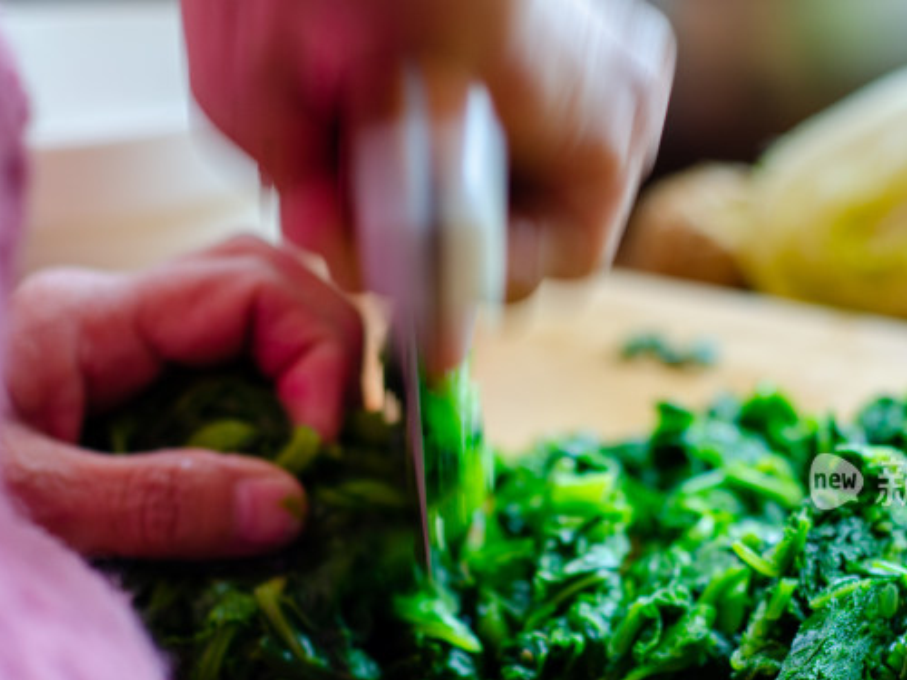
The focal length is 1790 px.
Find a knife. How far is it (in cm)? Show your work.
Pixel: (434, 280)
Edge pixels: (416, 69), (430, 573)
Apparent size = sqrt((430 - 416)**2 + (573 - 69)**2) = 504 px
True size ~ 12.0 cm
Distance = focal length * true size / apparent size = 1790 * 12.0 / 504 = 42.6 cm
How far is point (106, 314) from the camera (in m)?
0.603
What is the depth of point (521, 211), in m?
0.500
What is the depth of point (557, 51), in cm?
45.9
